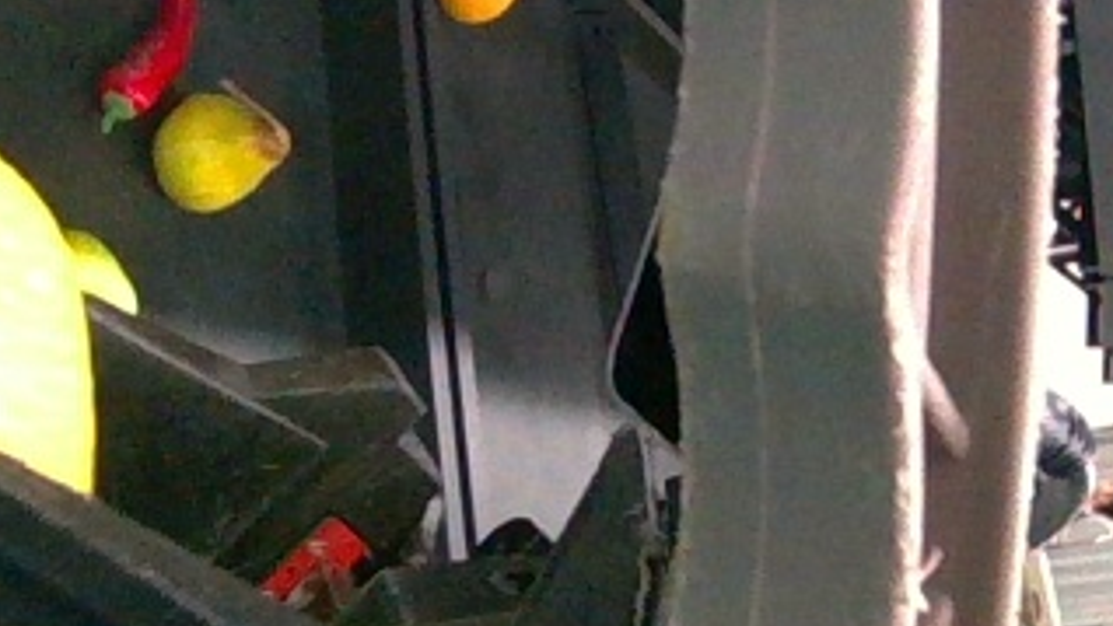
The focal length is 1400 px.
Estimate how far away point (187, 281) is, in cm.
82.3
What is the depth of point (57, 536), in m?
0.114
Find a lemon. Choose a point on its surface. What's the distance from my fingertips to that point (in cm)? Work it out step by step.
Where the fingertips would meet: at (727, 471), depth: about 10.2 cm
Lemon: at (215, 145), depth: about 80.3 cm
Forward = object depth - fingertip depth = 80.3 - 10.2 = 70.1 cm
Right of the fingertips: about -23.4 cm
Down from the fingertips: about -4.0 cm
Straight-line distance = sqrt(forward^2 + right^2 + down^2) = sqrt(70.1^2 + (-23.4)^2 + (-4.0)^2) = 74.0 cm
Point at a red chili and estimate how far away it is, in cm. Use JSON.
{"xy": [155, 61], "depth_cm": 80.6}
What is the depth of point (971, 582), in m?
0.063
